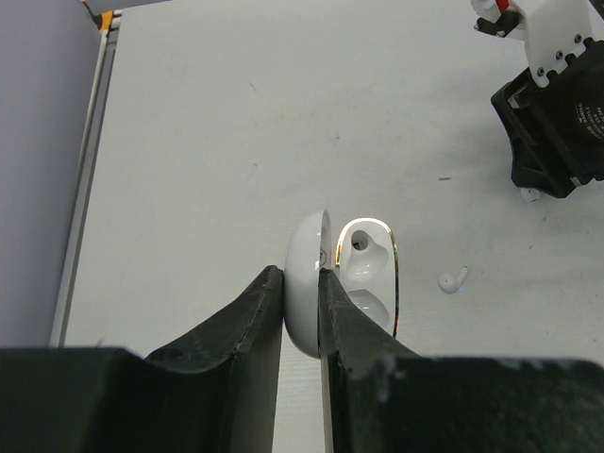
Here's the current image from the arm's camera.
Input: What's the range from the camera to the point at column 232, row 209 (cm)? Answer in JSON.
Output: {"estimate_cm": 43.8}
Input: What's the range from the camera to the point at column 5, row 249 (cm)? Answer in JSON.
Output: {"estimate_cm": 41.1}
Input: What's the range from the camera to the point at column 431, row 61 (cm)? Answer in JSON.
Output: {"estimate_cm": 48.2}
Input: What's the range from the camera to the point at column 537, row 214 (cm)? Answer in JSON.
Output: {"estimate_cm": 38.4}
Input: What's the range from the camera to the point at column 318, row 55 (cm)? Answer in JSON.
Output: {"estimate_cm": 51.3}
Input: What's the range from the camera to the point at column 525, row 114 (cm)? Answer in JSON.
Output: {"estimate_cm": 30.3}
